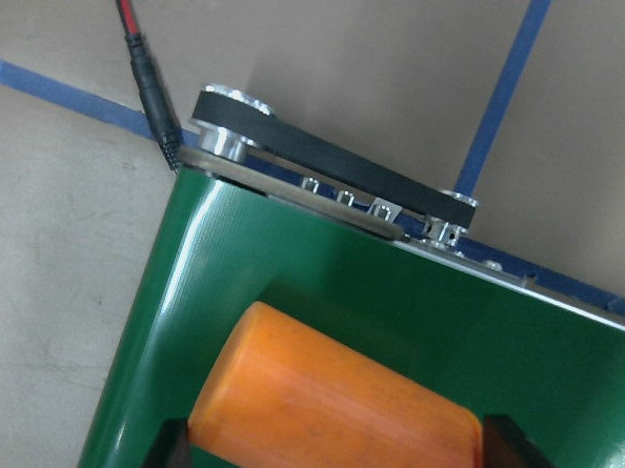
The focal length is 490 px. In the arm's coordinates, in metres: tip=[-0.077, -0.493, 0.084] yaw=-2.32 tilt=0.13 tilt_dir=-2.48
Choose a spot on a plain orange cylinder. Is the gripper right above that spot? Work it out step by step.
Plain orange cylinder: pixel (295, 407)
Where the gripper would land: (332, 429)
Offset right in the image ≈ -0.014 m
Offset up in the image ≈ 0.017 m
Image right, in the arm's axes = (cos(yaw), sin(yaw)) = (cos(-2.32), sin(-2.32)) = (-0.681, -0.732)
Image up, in the arm's axes = (-sin(yaw), cos(yaw)) = (0.732, -0.681)
Move = offset right * image right + offset up * image up = -0.014 * (-0.681, -0.732) + 0.017 * (0.732, -0.681) = (0.022, -0.001) m
Target = tip + move = (-0.077, -0.493) + (0.022, -0.001) = (-0.055, -0.494) m
Distance to move = sqrt(0.022^2 + (-0.001)^2) = 0.022 m
Lined up (within 0.02 m)? 0.022 >= 0.02, so no
